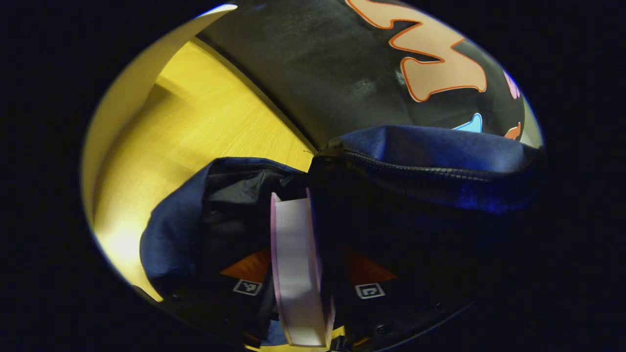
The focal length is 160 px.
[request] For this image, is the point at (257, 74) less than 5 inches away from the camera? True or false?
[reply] False
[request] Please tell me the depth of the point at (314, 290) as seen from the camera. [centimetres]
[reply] Its depth is about 7.7 centimetres.
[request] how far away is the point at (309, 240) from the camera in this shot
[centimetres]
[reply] The camera is 9.8 centimetres from the point at (309, 240).
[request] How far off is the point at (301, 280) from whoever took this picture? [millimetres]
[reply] Roughly 81 millimetres.
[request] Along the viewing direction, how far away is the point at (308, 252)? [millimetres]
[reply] Depth: 93 millimetres.
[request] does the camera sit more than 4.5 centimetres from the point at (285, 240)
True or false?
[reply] True
